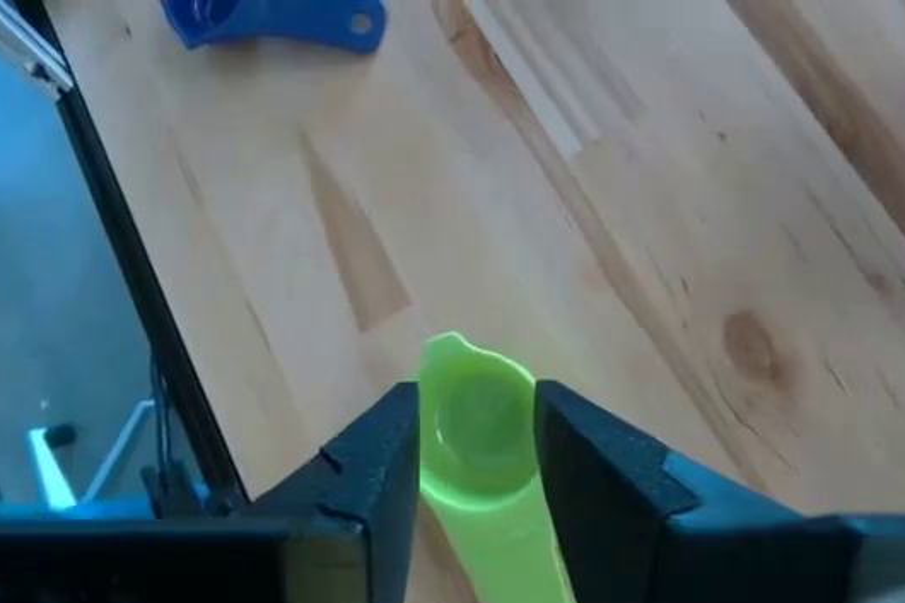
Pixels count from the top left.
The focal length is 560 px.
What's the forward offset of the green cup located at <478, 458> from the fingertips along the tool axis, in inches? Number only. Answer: 4.4
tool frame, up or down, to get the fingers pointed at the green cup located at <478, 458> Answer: down
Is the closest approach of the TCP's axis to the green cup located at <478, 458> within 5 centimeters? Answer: no
